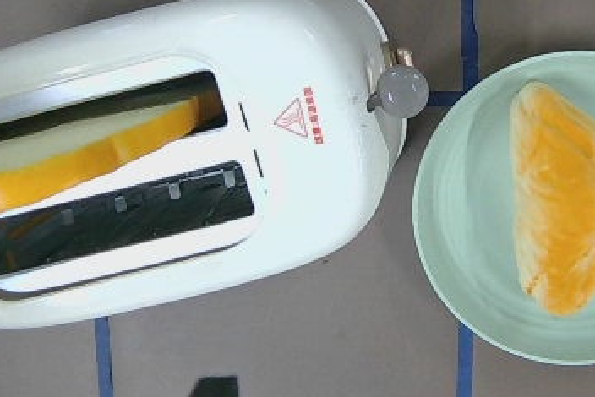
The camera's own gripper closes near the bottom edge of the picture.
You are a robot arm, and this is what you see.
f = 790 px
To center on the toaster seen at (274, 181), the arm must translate left.
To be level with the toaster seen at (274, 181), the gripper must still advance 18.6 centimetres.
